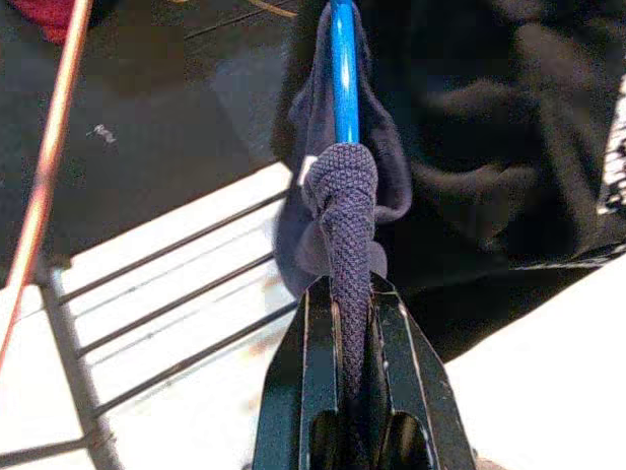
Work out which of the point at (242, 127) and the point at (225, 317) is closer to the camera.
the point at (225, 317)

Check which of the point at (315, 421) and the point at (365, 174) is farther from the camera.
the point at (365, 174)

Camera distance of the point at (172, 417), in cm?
75.2 centimetres

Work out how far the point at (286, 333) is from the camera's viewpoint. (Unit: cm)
7.8 centimetres

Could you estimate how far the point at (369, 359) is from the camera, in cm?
7.9 centimetres

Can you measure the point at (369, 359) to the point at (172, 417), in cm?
78.7 centimetres

